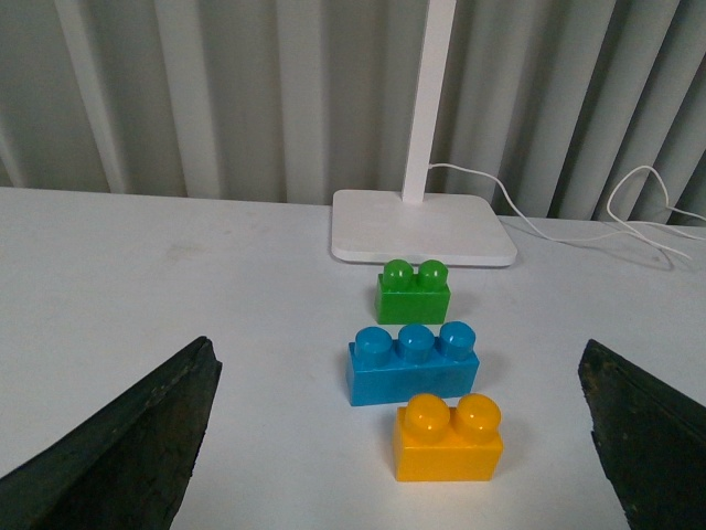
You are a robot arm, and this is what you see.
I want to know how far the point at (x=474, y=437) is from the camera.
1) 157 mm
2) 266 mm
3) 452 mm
2
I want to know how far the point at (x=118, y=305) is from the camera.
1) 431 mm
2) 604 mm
1
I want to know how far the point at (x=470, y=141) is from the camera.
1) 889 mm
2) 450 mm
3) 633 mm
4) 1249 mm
3
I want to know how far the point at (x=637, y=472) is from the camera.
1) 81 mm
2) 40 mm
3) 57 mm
1
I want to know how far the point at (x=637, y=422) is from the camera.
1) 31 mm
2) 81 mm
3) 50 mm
2
